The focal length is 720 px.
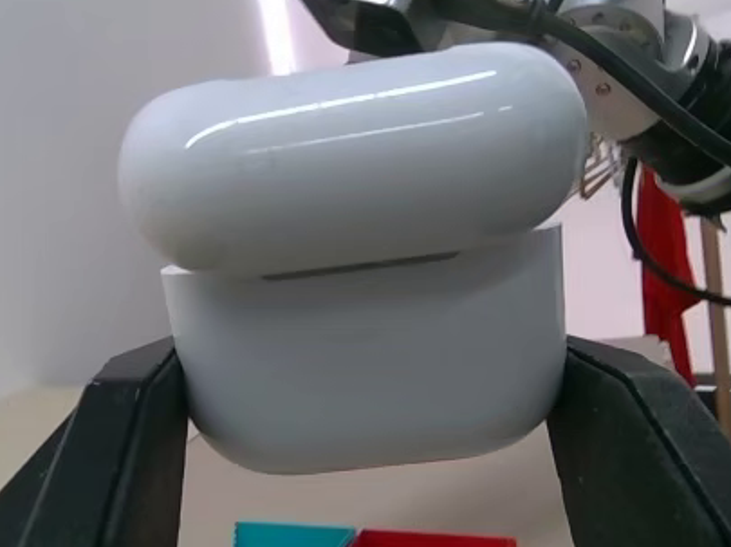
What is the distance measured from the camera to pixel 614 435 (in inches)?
3.09

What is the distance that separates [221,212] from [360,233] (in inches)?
0.58

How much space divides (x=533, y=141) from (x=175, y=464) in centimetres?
5.6

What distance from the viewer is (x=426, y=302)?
85mm

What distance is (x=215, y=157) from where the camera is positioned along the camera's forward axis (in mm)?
72

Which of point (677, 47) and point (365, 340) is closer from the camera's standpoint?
point (365, 340)

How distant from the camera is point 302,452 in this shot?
8.9cm

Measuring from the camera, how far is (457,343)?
8.7 centimetres

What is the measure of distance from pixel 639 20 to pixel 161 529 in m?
0.291

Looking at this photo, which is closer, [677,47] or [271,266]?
[271,266]

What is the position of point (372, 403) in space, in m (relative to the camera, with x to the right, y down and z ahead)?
(0.001, 0.016, 0.088)

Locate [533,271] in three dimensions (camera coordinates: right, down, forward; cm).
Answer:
(1.9, 0.0, 8.5)

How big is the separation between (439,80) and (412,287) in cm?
2.4

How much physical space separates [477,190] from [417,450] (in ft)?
0.114

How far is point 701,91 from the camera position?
321 mm

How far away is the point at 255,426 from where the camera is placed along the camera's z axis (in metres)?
0.088

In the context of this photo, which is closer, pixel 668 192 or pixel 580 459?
pixel 580 459

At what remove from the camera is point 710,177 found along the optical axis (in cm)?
34.2

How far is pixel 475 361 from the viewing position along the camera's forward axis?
0.286 ft

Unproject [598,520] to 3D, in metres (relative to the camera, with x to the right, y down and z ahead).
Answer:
(0.026, 0.028, 0.081)

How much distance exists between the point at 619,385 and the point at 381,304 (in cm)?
2.8
